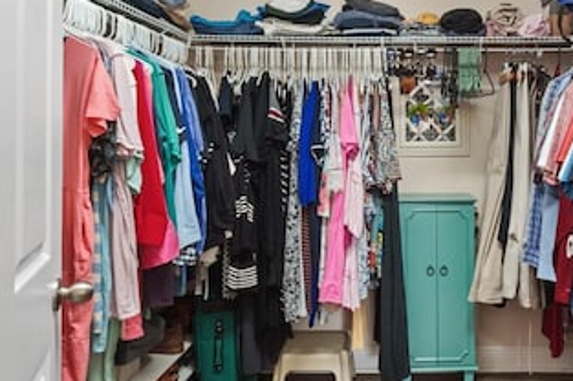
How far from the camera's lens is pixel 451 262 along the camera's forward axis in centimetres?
262

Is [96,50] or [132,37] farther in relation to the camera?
[132,37]

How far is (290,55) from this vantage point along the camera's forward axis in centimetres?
270

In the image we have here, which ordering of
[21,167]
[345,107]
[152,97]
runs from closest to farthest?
[21,167] < [152,97] < [345,107]

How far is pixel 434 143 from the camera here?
2893 mm

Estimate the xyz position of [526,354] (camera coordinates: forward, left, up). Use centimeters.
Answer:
(286, -133, -91)

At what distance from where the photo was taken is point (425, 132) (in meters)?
2.90

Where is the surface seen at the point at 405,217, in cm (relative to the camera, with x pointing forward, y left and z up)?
(265, -60, -13)

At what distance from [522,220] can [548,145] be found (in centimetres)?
60

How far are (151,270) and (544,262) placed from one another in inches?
57.1

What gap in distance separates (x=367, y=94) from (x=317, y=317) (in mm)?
1096

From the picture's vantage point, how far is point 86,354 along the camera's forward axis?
1.63 metres

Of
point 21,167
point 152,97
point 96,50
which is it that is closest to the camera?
point 21,167

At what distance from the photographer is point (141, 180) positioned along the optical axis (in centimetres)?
183

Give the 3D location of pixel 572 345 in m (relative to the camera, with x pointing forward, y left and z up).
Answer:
(2.78, -1.56, -0.85)

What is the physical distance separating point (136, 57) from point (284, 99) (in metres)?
0.77

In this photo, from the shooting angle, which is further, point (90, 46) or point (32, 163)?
point (90, 46)

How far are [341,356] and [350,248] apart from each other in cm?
61

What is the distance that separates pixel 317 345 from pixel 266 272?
0.54 m

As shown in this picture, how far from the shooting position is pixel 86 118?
1587 millimetres

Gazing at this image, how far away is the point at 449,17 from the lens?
2546mm

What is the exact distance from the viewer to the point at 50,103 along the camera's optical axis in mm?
1043

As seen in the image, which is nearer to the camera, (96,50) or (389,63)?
(96,50)
